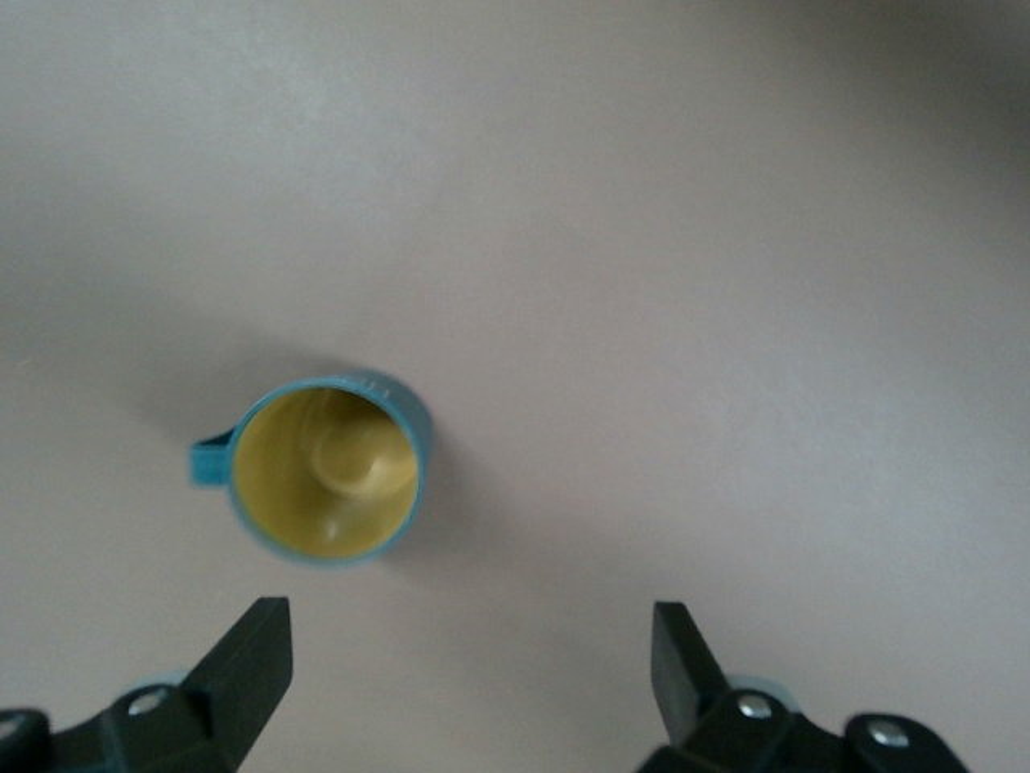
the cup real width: 10.6 cm
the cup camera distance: 35.2 cm
